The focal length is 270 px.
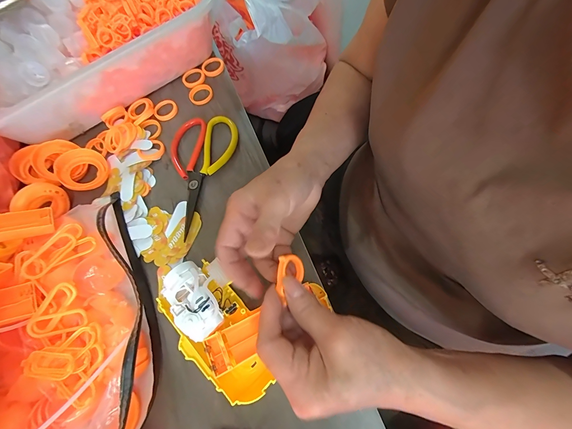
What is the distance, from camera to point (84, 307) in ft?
0.89

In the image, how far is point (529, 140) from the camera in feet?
0.50

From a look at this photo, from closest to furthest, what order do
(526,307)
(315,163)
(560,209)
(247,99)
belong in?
(560,209) → (526,307) → (315,163) → (247,99)

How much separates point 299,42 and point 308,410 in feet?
1.99

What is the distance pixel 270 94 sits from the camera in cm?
62.7

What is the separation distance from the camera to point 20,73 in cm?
35.2

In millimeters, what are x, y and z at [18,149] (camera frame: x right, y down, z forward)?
(-372, -91, 373)

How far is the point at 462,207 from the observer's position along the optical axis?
0.19m

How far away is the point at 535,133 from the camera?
151 millimetres

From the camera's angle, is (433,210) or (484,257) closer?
(484,257)

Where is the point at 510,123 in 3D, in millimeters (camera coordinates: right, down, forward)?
(133, -54, 159)

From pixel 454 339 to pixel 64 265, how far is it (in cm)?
43.6

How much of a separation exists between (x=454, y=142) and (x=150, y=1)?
1.444 ft

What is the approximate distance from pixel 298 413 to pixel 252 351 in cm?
11.1

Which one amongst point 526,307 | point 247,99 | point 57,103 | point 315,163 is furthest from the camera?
point 247,99

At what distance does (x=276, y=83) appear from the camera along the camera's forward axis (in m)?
0.59

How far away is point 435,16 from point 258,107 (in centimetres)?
55.3

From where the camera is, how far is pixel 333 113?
28.6cm

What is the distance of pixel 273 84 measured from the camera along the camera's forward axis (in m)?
0.59

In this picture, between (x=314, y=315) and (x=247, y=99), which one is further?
(x=247, y=99)

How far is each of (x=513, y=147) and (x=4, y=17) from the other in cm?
56.2

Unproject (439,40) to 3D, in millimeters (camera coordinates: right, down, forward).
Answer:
(100, -113, 175)

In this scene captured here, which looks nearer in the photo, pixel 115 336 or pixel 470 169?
pixel 470 169
